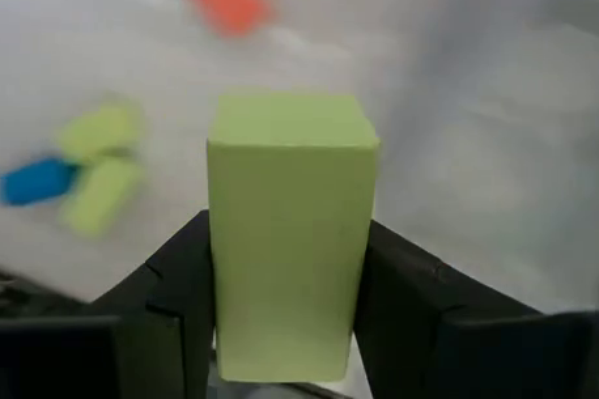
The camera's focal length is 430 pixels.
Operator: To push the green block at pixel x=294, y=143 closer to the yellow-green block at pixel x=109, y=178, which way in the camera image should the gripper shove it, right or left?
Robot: left
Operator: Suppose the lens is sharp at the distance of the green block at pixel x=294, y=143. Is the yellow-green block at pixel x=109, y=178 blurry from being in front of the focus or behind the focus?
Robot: behind the focus
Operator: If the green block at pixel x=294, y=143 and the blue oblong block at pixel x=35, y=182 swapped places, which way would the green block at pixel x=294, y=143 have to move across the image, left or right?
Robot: left
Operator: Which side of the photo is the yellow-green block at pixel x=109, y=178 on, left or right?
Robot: left
